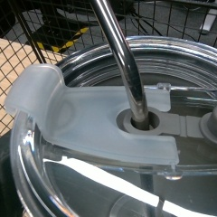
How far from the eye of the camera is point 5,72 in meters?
0.357

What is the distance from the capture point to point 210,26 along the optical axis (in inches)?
51.80

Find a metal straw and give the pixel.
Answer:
(119,46)

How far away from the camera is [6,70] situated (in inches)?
14.18

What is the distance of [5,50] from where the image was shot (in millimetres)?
395
